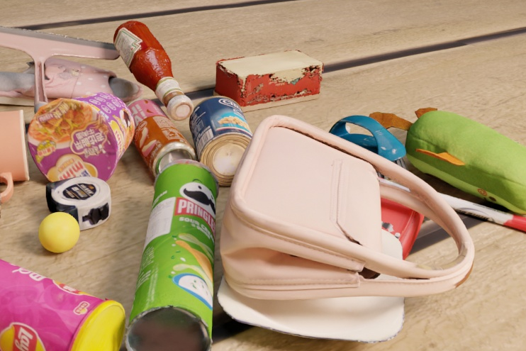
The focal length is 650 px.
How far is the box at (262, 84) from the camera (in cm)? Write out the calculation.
Edge pixels: (214, 89), (321, 74)
Real size ~ 17.4 cm
Apparent size = sqrt((321 - 214)**2 + (89 - 74)**2) = 108 px
Depth = focal length * real size / apparent size = 650 * 17.4 / 108 = 104.7 cm
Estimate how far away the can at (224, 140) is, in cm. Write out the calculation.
Edge pixels: (221, 96), (221, 186)
Real size ~ 11.4 cm
Apparent size = 186 - 96 = 90 px
Depth = focal length * real size / apparent size = 650 * 11.4 / 90 = 82.3 cm
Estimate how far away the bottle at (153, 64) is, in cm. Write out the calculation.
Edge pixels: (120, 24), (188, 117)
Real size ~ 16.0 cm
Apparent size = sqrt((188 - 120)**2 + (117 - 24)**2) = 115 px
Depth = focal length * real size / apparent size = 650 * 16.0 / 115 = 90.4 cm
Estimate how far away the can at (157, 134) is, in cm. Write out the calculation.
Edge pixels: (137, 99), (171, 160)
Real size ~ 8.9 cm
Apparent size = sqrt((171 - 137)**2 + (160 - 99)**2) = 70 px
Depth = focal length * real size / apparent size = 650 * 8.9 / 70 = 82.6 cm
